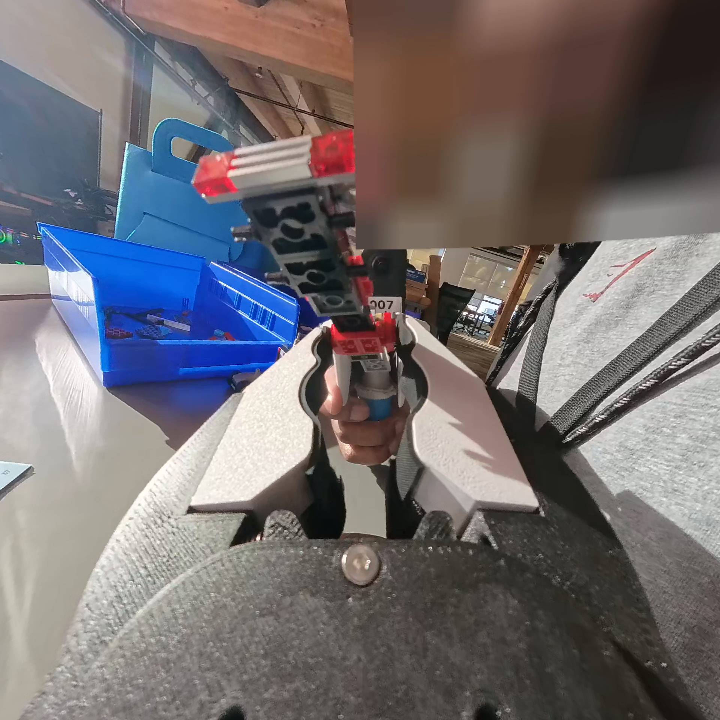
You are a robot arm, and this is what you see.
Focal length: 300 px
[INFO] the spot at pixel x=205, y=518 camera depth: 6.1 cm
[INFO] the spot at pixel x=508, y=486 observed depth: 6.6 cm
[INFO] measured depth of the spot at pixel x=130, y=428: 24.5 cm
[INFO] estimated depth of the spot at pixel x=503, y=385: 24.4 cm
